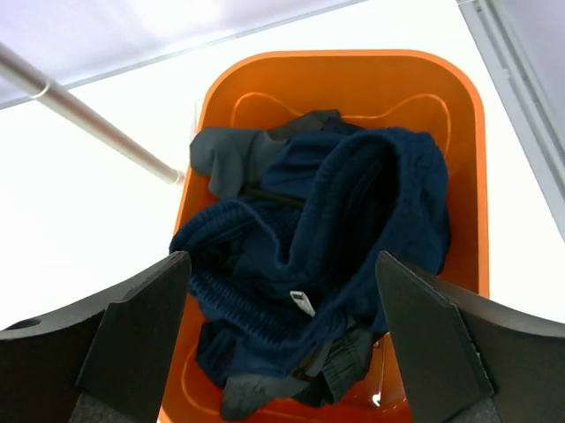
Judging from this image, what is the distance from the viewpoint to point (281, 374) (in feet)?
0.89

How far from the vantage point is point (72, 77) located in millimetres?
640

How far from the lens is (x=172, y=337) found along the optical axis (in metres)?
0.13

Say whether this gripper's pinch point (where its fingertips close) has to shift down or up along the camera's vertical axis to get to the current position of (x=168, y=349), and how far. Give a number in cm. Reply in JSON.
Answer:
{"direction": "down", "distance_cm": 2.9}

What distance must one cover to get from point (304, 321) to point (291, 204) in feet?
0.33

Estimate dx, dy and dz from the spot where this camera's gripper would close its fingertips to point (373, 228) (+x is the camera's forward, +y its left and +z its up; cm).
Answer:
(11.9, -7.0, 0.9)

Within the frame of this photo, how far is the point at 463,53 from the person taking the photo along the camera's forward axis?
20.35 inches

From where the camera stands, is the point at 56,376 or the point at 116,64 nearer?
the point at 56,376

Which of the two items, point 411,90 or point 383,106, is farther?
point 383,106

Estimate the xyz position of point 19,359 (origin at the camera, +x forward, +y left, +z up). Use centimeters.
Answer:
(5.5, 4.3, -2.3)

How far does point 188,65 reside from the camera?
1.969 ft

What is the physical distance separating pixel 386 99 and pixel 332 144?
0.11 metres

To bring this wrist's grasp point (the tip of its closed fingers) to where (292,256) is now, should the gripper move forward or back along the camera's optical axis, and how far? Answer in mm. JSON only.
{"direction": "forward", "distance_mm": 84}

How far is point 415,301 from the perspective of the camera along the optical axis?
0.350 ft

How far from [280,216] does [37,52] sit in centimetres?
56.9

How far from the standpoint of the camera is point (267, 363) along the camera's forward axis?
0.27 meters

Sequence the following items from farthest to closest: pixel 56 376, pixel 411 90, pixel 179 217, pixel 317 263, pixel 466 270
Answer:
pixel 411 90 > pixel 179 217 > pixel 466 270 > pixel 317 263 > pixel 56 376

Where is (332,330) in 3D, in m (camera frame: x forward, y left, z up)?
(0.243, -0.033, -0.081)

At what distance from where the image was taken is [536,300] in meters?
0.41

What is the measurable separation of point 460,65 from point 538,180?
20.1 cm

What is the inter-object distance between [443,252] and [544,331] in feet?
0.73

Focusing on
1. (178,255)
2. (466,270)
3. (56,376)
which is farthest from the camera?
(466,270)

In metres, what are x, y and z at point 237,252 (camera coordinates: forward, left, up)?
(0.335, 0.046, -0.036)

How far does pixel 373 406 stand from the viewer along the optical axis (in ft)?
1.23

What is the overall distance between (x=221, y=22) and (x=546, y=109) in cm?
52.3

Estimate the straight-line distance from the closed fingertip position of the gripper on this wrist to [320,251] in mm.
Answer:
97
